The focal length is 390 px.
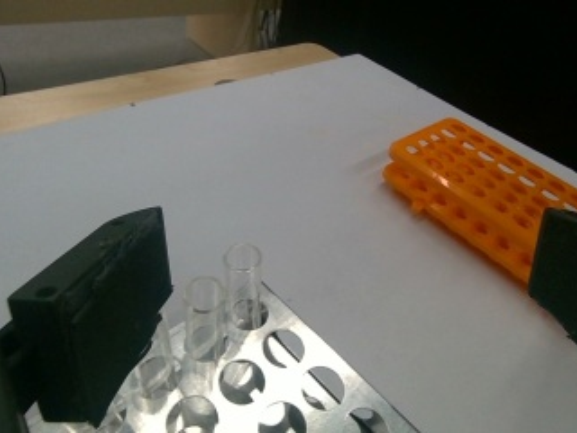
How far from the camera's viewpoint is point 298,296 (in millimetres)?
283

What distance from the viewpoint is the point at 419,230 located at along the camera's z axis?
0.357 metres

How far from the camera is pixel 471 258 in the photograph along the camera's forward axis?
1.118 ft

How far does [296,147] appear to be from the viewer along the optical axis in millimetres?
423

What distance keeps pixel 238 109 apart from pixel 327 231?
0.207m

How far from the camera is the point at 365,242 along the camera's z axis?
13.19 inches

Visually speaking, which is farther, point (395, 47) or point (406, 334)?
point (395, 47)

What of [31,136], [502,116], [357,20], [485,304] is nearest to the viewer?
[485,304]

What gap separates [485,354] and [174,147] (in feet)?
1.061

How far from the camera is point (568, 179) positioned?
1.483 feet

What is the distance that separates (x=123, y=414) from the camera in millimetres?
143

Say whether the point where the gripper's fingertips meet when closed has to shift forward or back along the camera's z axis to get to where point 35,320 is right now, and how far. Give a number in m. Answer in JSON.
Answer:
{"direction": "back", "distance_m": 0.052}

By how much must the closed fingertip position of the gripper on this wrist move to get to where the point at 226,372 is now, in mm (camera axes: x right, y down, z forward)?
(-41, 62, 51)

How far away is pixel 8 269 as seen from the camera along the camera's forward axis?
26.3 centimetres

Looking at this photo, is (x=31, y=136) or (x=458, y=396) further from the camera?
(x=31, y=136)

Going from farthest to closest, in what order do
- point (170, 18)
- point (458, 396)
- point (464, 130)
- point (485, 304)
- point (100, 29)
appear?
point (170, 18), point (100, 29), point (464, 130), point (485, 304), point (458, 396)

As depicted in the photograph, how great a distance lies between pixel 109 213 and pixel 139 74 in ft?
0.927

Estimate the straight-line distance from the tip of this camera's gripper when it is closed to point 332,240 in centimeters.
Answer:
22.1

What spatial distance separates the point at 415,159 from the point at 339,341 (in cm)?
18.4

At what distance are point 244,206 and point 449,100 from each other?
3.464 ft

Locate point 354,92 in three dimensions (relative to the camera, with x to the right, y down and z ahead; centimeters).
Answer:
(9.3, -17.3, 54.5)

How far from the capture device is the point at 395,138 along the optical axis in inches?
18.57

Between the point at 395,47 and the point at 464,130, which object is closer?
the point at 464,130

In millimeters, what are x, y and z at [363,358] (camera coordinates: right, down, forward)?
(50, 93, 256)

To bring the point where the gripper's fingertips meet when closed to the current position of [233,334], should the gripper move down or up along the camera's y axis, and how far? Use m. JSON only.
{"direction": "down", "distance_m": 0.050}

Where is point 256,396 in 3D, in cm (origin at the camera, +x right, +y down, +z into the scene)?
(-1.2, 7.1, 15.6)

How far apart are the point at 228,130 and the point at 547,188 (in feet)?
1.051
